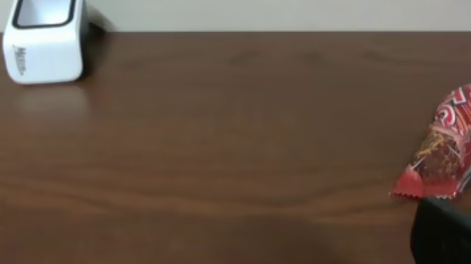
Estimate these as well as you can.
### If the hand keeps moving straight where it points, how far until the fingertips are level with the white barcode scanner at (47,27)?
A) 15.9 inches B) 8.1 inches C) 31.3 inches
A

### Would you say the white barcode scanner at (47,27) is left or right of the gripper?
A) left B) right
A

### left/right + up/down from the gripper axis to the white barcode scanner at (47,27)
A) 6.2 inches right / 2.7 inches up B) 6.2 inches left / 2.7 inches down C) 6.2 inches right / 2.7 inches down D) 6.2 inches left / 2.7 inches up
B

